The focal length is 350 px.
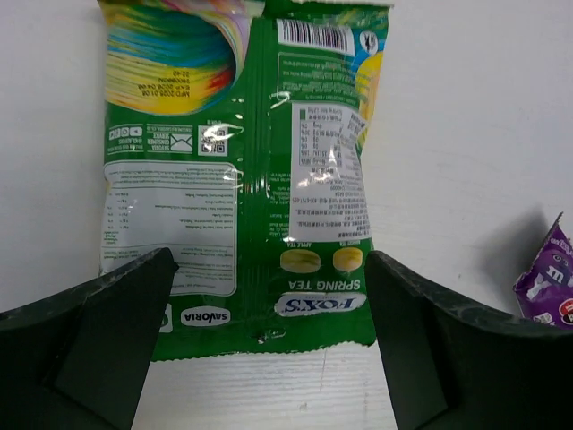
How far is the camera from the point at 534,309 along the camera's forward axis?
19.8 centimetres

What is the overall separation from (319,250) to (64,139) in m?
0.125

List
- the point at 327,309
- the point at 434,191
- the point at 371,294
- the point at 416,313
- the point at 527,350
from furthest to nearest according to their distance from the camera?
the point at 434,191
the point at 327,309
the point at 371,294
the point at 416,313
the point at 527,350

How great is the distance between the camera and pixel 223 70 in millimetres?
149

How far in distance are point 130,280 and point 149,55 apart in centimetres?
9.6

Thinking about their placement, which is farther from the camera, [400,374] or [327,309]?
[327,309]

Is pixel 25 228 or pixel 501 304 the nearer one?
pixel 25 228

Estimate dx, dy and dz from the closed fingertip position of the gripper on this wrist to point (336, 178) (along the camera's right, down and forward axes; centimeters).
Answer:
(3.0, -3.4, 0.5)

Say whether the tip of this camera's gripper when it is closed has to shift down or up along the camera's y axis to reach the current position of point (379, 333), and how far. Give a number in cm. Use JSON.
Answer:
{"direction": "down", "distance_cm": 2.6}

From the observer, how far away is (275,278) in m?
0.154

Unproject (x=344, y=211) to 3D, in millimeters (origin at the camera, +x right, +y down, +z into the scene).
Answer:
(29, -3, 156)

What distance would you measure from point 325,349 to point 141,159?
5.14 inches

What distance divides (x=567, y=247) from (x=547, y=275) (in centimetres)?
2.7

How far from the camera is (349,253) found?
6.21 inches

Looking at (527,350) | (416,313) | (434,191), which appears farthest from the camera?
(434,191)

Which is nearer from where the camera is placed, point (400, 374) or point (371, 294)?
point (400, 374)

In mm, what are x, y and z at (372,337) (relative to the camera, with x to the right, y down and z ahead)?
(49, 63, 186)

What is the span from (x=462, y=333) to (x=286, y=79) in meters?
0.120

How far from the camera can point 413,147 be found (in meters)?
0.202

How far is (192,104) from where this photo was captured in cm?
14.7

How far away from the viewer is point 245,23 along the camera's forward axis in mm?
150

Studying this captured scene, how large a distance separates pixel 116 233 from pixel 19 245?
0.046 meters

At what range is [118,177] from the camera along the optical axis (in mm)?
146

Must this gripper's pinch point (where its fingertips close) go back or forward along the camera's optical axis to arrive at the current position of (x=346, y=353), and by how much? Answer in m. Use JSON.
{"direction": "forward", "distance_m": 0.039}

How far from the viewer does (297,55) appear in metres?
0.151

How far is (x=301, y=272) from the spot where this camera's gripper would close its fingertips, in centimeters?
1.7

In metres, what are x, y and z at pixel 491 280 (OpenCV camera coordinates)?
(0.129, 0.038, 0.213)
